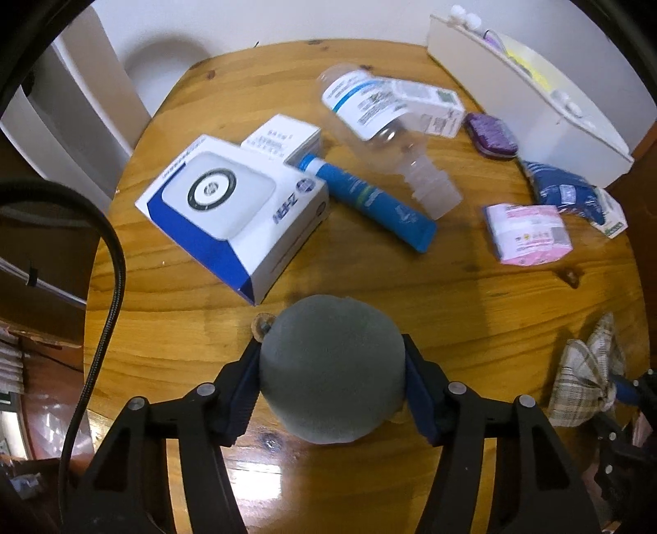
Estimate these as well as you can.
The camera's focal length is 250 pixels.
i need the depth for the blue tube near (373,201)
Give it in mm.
The blue tube near (373,201) sits 155 mm from the camera.
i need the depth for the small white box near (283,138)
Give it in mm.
The small white box near (283,138) sits 160 mm from the camera.
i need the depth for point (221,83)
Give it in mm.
Point (221,83) sits 226 mm from the camera.
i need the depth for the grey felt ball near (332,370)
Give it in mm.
The grey felt ball near (332,370) sits 90 mm from the camera.
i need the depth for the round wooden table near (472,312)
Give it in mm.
The round wooden table near (472,312) sits 144 mm from the camera.
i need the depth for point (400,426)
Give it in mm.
Point (400,426) sits 123 mm from the camera.
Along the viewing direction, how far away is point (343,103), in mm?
The estimated depth of point (343,103) from the camera is 144 mm.
